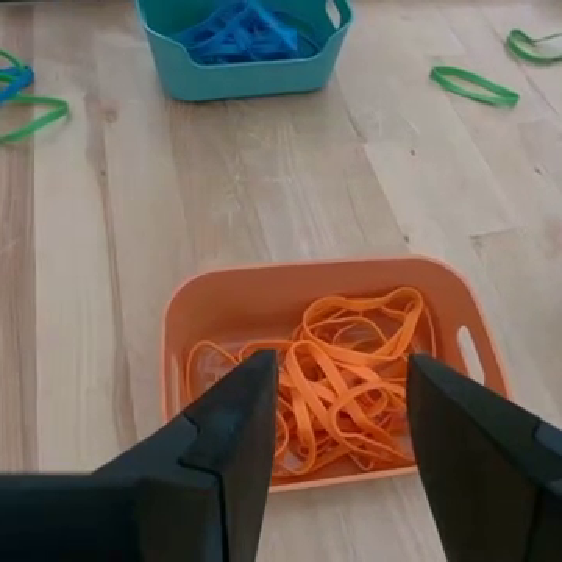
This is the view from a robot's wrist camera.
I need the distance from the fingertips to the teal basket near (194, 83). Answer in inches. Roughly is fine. 13
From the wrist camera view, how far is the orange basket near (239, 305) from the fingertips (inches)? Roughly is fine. 6
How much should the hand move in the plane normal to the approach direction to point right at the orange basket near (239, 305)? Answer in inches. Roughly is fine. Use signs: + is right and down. (-2, 2)
